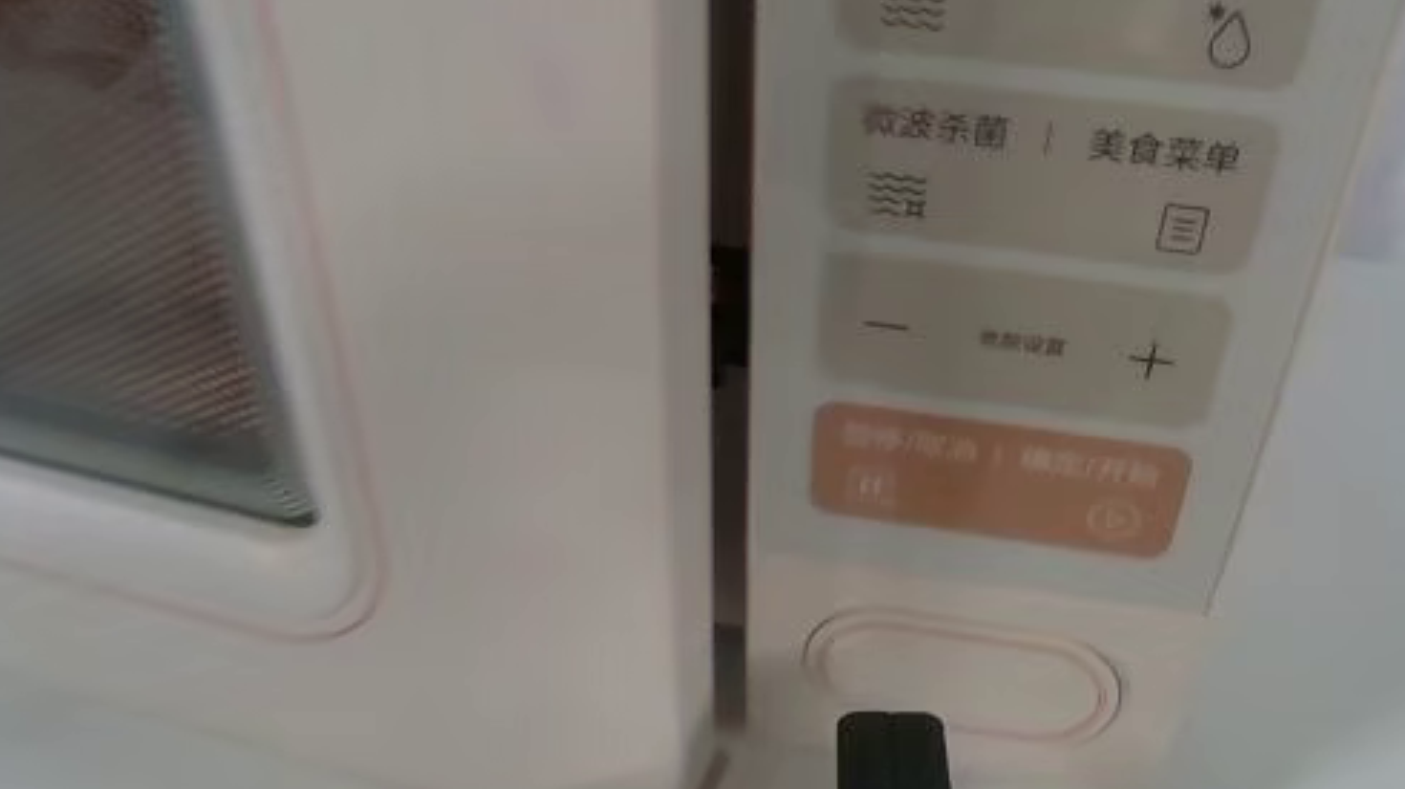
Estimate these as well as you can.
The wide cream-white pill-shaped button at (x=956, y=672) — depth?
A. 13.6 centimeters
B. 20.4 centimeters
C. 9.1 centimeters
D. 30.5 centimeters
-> B.
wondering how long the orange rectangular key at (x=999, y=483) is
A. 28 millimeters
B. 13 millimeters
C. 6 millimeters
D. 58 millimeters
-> D.
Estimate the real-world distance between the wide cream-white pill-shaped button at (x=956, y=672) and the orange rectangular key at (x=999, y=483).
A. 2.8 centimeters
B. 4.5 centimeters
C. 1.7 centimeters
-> B.
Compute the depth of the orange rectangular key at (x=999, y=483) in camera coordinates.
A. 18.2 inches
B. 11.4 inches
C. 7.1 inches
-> C.
